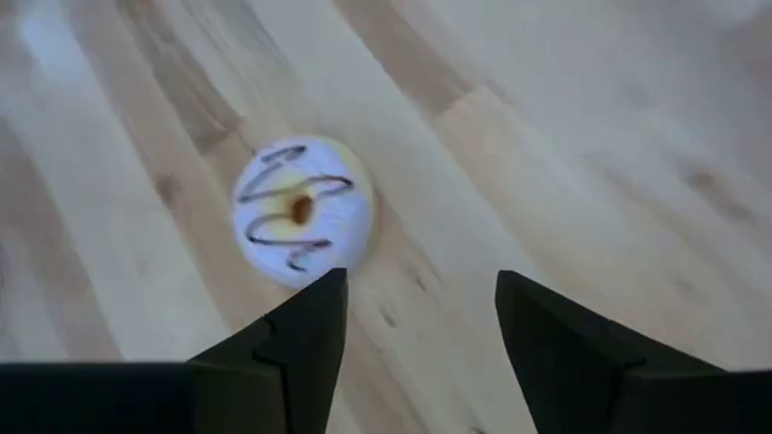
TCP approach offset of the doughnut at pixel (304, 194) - 103 mm.
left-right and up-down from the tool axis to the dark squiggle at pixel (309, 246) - 51 mm left, then 28 mm down.
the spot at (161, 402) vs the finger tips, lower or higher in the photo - Lower.
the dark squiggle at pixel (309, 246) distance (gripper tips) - 106 mm.
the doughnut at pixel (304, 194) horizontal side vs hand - Left.
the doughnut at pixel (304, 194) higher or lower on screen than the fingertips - Higher.
